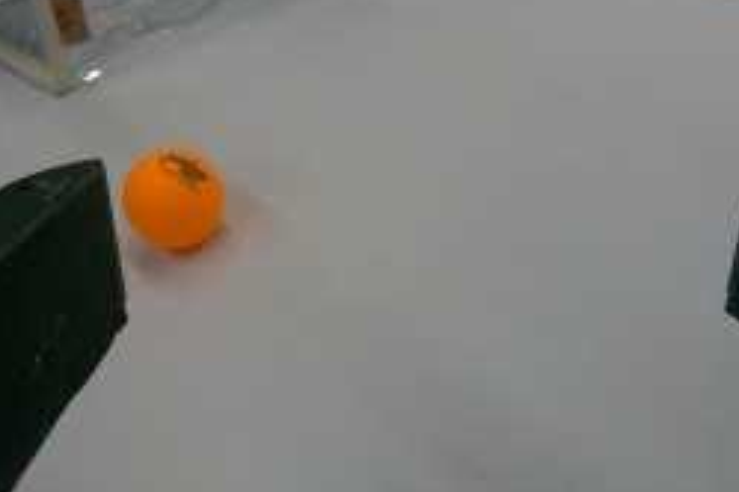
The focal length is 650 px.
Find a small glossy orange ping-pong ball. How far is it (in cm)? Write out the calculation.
Location: (173, 191)
Opposite edges: (123, 198), (224, 198)
Size in the image = 224 - 123 = 101 px
Real size ≈ 3.8 cm
Depth = focal length × real size / size in the image = 650 × 3.8 / 101 = 24.5 cm
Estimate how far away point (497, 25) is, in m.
0.400
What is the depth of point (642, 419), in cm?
18.6
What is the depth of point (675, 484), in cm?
17.1
